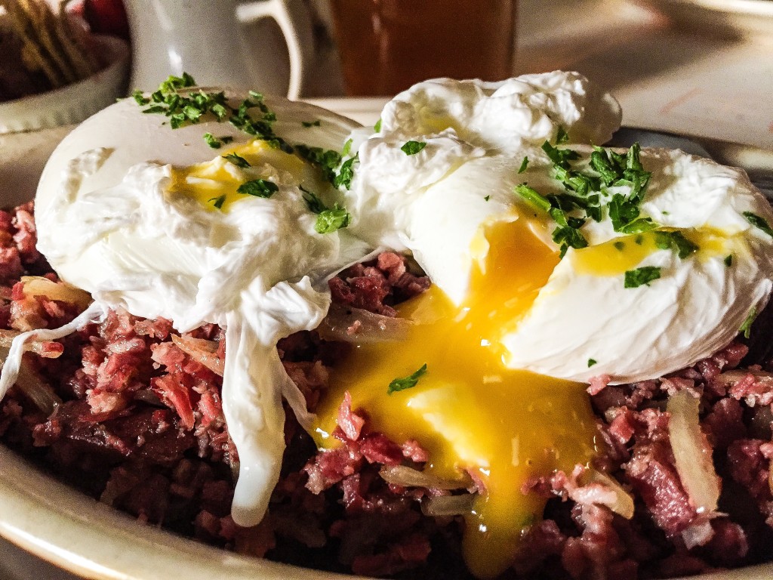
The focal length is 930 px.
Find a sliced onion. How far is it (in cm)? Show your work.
Position in the image: (691, 451)
Endpoints: (676, 393), (707, 512)
Apparent size = sqrt((707 - 676)^2 + (512 - 393)^2) = 123 px
True size: about 2.3 cm
Distance from the camera = focal length * true size / apparent size = 930 * 2.3 / 123 = 17.4 cm
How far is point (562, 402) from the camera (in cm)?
18.2
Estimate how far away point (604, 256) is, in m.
0.175
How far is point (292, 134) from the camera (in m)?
0.214
